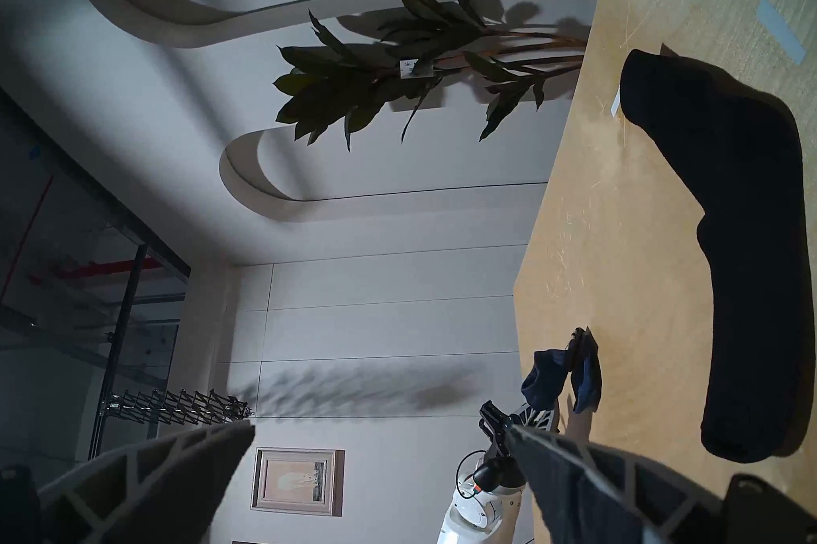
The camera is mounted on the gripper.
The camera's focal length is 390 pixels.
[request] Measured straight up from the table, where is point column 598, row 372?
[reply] Approx. 0.0 cm
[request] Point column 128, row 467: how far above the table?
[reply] Approx. 23.9 cm
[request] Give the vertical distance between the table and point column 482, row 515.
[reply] Approx. 12.8 cm
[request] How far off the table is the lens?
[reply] Approx. 17.7 cm
